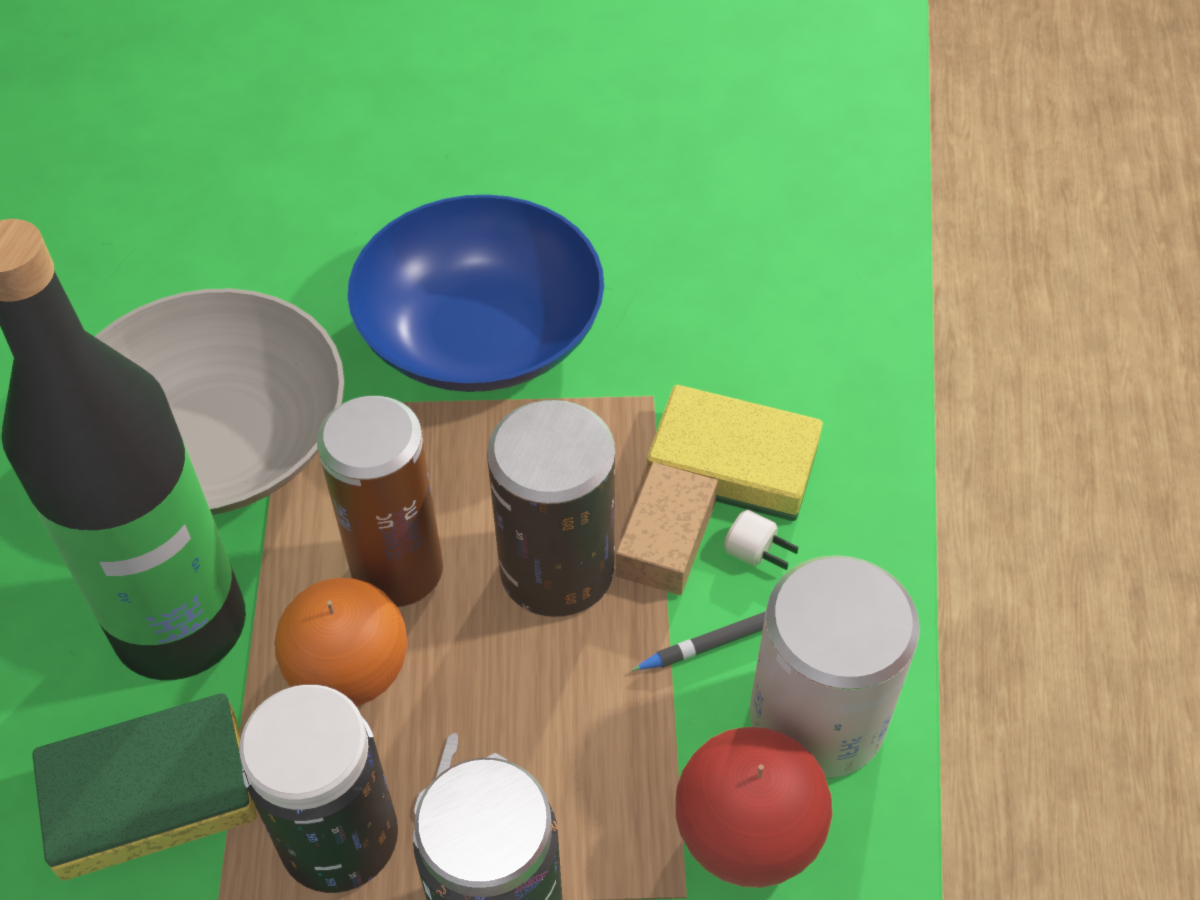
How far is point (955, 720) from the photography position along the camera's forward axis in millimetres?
1716

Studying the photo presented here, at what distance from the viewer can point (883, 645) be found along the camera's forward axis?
695 mm

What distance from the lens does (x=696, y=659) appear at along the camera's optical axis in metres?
0.814

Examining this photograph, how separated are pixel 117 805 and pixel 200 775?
4.2 centimetres

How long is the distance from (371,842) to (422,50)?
660mm

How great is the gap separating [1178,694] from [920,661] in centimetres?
106.7

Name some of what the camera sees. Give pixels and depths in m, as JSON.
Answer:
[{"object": "charger", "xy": [755, 540], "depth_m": 0.836}, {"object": "bowl", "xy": [237, 384], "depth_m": 0.925}]

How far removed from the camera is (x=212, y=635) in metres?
0.795

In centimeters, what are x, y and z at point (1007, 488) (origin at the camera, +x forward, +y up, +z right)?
(191.5, -5.1, 53.5)

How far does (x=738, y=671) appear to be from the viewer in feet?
2.657

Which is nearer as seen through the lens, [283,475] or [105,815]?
[105,815]

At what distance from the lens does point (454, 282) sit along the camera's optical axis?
978mm

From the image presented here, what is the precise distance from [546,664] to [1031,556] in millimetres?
1190

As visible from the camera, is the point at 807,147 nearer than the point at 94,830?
No

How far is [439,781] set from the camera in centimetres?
62.9

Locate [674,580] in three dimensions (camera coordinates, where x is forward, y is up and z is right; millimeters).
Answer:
(825, -74, 42)

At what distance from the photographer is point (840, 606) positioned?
2.322 ft

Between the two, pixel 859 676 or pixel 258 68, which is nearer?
pixel 859 676
